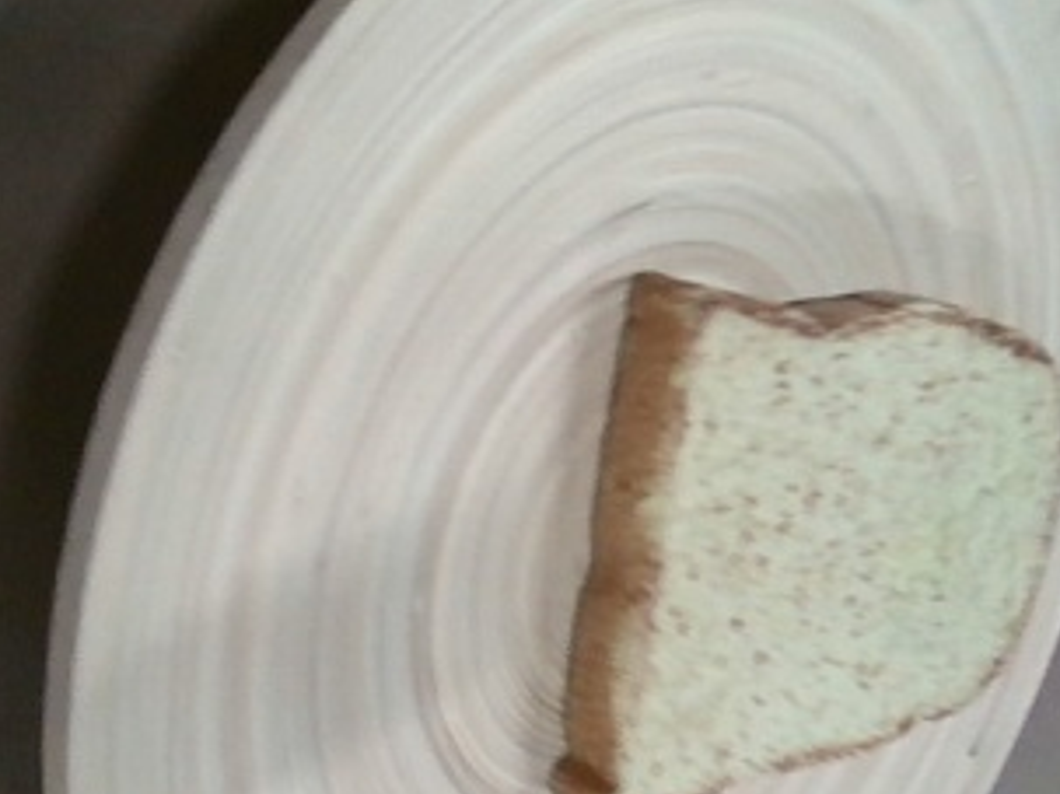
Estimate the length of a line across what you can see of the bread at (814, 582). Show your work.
Real size ≈ 11.0 cm
Opposite edges: (786, 766), (858, 296)
Size in pixels = sqrt((858 - 786)^2 + (766 - 296)^2) = 475 px
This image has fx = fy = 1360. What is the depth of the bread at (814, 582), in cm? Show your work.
Depth = focal length * real size / size in pixels = 1360 * 11.0 / 475 = 31.5 cm
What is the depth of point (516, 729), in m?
0.287
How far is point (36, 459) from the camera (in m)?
0.210
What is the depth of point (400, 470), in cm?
23.8
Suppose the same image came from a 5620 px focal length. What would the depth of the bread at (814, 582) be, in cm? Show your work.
Depth = focal length * real size / size in pixels = 5620 * 11.0 / 475 = 130.1 cm
